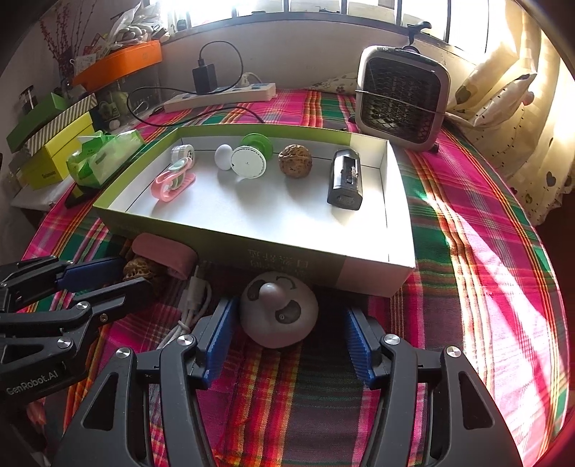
Prompt: What's the range from the camera to point (306, 259) (m)? Tell me briefly.
Response: 0.110 meters from the camera.

Prompt: How much further from the camera does point (395, 147) appear to be than point (317, 204) (m)? Tell me briefly.
Response: Roughly 0.071 meters.

Prompt: From where this photo was taken, how far away is point (232, 197) (m)? Tell me briefly.
Response: Depth: 0.183 meters.

Prompt: Of point (283, 417) and point (386, 316), which sits deeper in the scene? Tell me briefly.
Response: Point (386, 316) lies farther out.

Prompt: What's the range from the camera to point (181, 74) (m)? Tell me briefly.
Response: Around 0.452 meters.

